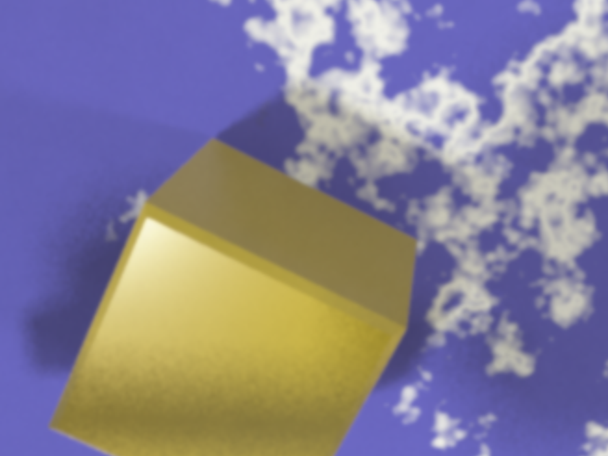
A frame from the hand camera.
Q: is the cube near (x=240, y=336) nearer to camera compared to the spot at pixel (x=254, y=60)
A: Yes
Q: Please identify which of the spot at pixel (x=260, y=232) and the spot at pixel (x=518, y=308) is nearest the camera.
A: The spot at pixel (x=260, y=232)
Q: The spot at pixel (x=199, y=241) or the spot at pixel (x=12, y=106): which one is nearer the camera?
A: The spot at pixel (x=199, y=241)
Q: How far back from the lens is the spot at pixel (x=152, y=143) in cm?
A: 13.4 centimeters
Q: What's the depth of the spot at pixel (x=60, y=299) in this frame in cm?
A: 14.4 centimeters
